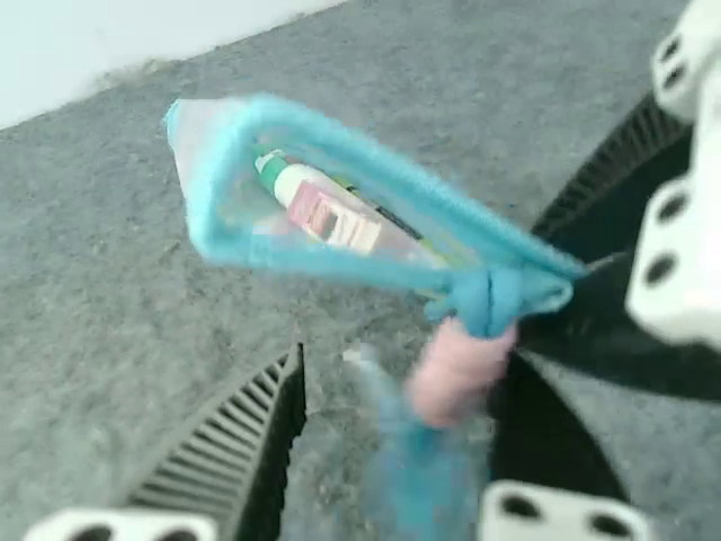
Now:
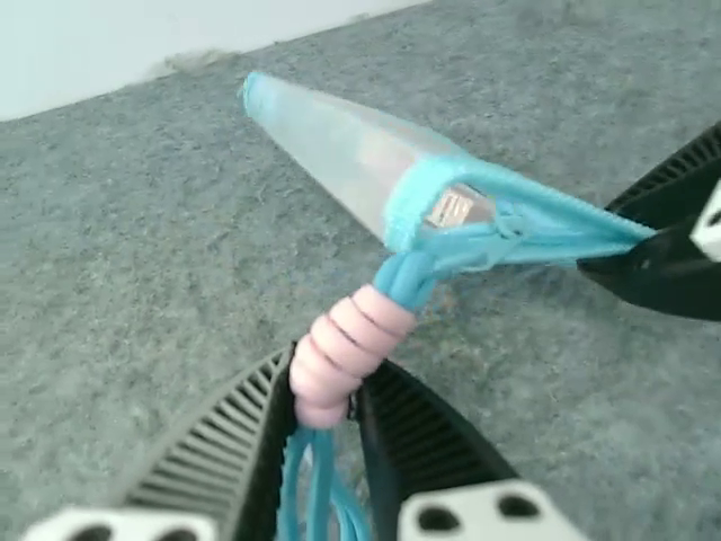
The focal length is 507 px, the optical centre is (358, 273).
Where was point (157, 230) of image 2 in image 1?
[107, 248]
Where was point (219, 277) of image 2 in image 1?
[172, 290]
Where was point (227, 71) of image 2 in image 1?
[169, 80]
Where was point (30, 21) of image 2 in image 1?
out of view
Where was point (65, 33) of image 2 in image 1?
out of view
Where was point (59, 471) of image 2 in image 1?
[21, 503]
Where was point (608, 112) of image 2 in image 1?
[548, 90]
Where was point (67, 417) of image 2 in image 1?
[26, 447]
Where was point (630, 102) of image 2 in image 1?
[568, 78]
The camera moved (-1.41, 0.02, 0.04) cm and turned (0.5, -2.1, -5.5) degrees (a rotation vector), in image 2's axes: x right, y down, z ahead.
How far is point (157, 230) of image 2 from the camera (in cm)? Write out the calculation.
Same point in image 1: (107, 248)
Lens distortion: small
Without the rotation = (107, 248) rotated by (-0.5, 2.1, 5.5) degrees = (133, 230)
Parallax in x = 133 - 157 = -24 px
Pixels from centre = 133 - 358 = -225 px
Depth = (focal length * move right - pixels from centre * move ahead) / parallax = (507 * (-1.41) - (-225) * 0.04) / (-24) = (-714.87 - (-9)) / (-24) = -705.87 / (-24) = 29.4 cm
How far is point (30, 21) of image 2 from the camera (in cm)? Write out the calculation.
Same point in image 1: out of view, so can't triangulate
Depth: about 37.4 cm
